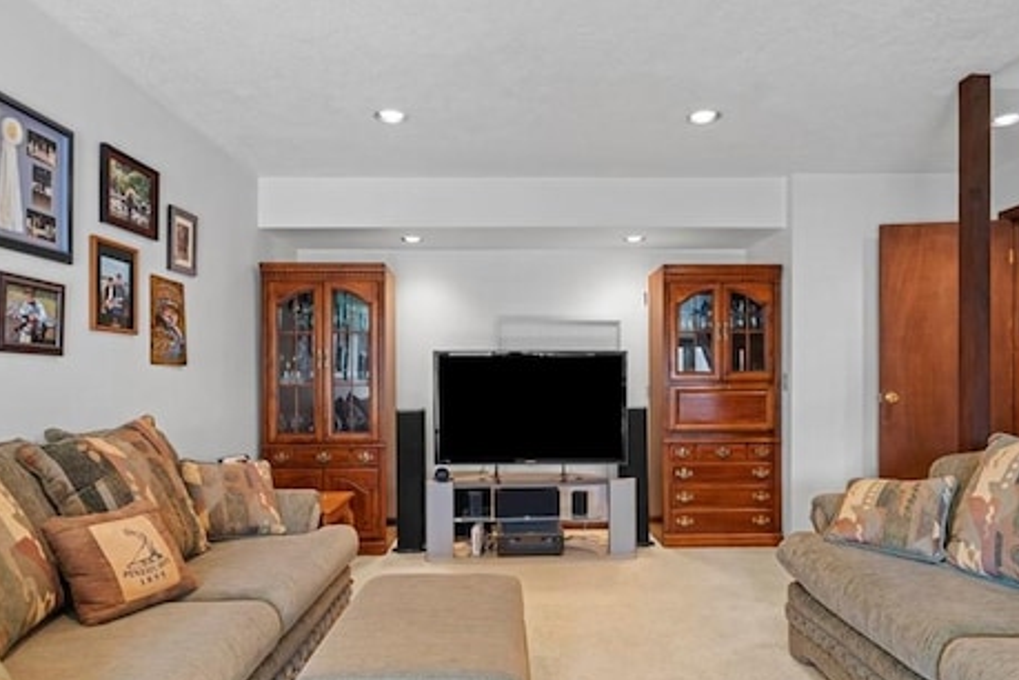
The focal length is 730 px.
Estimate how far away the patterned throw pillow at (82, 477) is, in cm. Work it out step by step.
Edges: (15, 451), (134, 499)
Real size ≈ 38.1 cm
Size in the image = sqrt((134 - 15)^2 + (499 - 451)^2) = 128 px
Distance from the camera = focal length * real size / size in the image = 730 * 38.1 / 128 = 217.3 cm
